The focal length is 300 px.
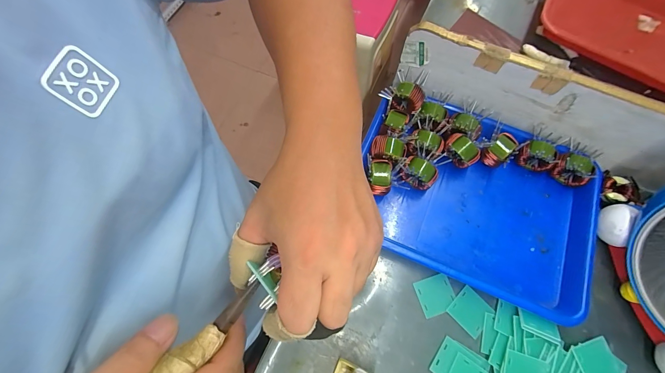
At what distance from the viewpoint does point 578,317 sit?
35.1cm

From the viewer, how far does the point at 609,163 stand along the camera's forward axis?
441 millimetres

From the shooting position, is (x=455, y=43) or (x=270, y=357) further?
(x=455, y=43)

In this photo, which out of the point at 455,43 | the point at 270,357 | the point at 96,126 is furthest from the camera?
the point at 455,43

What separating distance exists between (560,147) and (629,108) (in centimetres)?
9.0

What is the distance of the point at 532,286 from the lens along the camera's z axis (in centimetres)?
38.5

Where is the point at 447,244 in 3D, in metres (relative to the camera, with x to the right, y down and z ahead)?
(0.157, 0.080, 0.405)

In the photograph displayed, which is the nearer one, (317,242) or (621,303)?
(317,242)

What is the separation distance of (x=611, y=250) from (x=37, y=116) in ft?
1.941

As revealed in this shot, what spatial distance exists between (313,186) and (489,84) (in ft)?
1.148

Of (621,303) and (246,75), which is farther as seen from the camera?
(246,75)

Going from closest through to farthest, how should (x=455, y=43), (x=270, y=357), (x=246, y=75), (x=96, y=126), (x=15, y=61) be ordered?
1. (x=15, y=61)
2. (x=96, y=126)
3. (x=270, y=357)
4. (x=455, y=43)
5. (x=246, y=75)

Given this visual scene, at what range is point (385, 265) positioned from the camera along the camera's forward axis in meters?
0.391

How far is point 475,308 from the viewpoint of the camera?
37.7 centimetres

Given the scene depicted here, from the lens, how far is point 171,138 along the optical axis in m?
0.205

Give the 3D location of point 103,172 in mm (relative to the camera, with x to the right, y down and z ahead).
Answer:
(-134, -8, 172)

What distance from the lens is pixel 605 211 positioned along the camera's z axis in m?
0.397

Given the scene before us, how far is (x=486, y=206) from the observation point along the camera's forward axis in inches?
16.81

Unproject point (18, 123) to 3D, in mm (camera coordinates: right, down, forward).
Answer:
(-147, -30, 139)

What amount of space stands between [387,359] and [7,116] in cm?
39.1

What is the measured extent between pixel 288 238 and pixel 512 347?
337 mm

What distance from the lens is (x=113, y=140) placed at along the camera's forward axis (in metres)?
0.173

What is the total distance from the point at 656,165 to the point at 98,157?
633 mm
